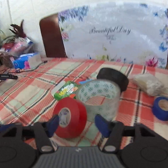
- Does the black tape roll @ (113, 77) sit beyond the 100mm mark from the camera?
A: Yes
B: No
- A
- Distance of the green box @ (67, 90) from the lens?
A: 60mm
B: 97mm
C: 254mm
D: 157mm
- C
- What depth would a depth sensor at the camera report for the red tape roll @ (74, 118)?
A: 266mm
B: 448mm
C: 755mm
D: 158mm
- D
